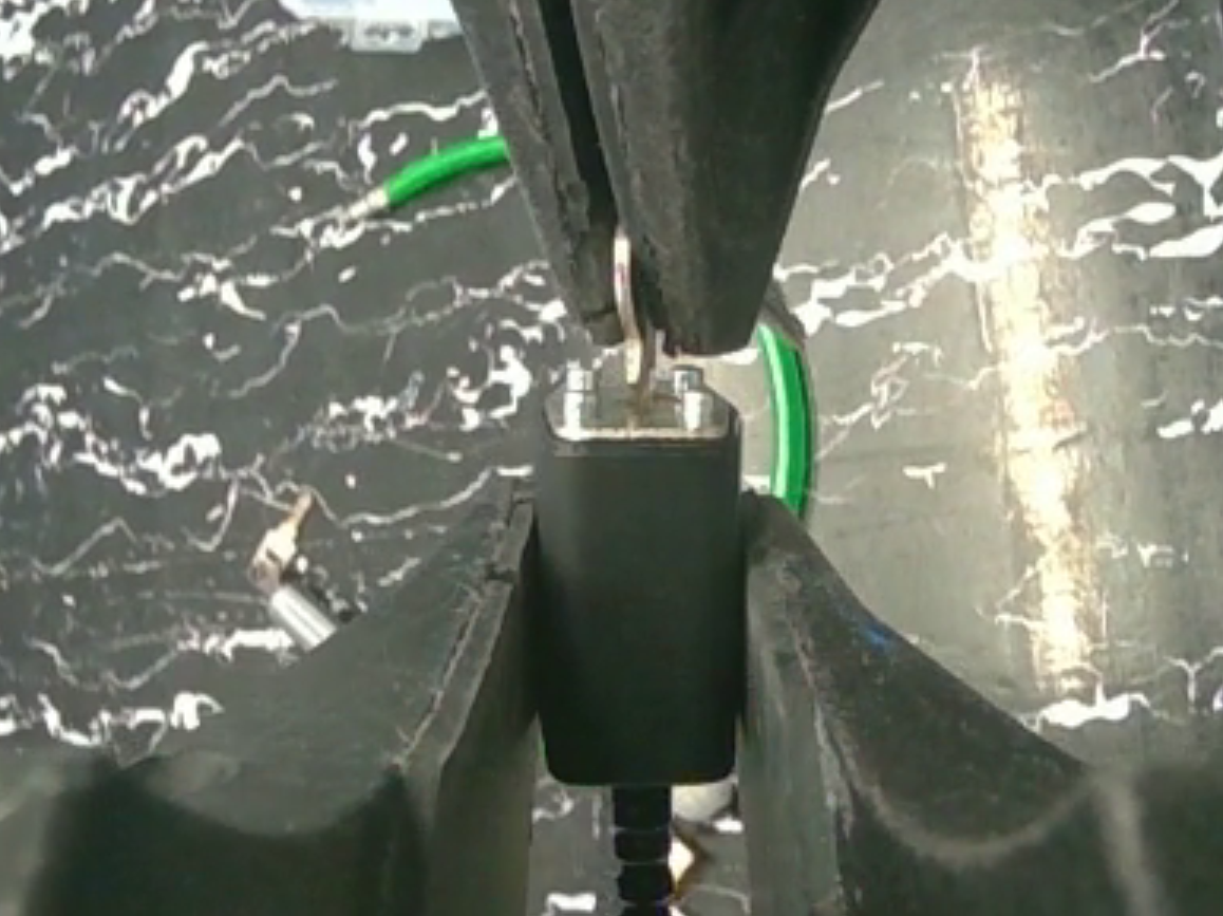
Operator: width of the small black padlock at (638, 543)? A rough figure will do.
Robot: 2 centimeters
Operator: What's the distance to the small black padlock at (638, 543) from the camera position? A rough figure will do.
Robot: 12 centimeters
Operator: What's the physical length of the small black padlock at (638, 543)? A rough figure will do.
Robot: 3 centimeters
